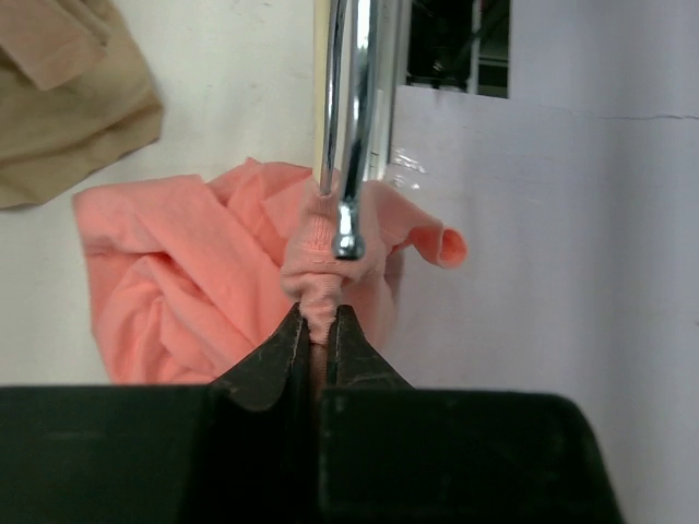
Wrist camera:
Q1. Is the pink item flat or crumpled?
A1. Crumpled

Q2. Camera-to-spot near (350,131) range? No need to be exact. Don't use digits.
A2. twelve centimetres

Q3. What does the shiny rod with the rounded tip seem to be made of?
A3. Metal

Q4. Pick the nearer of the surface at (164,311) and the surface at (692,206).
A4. the surface at (164,311)

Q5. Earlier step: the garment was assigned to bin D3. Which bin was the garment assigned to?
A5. Bin D3

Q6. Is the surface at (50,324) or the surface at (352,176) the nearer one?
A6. the surface at (352,176)

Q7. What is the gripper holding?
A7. It is pinching a piece of pink cloth.

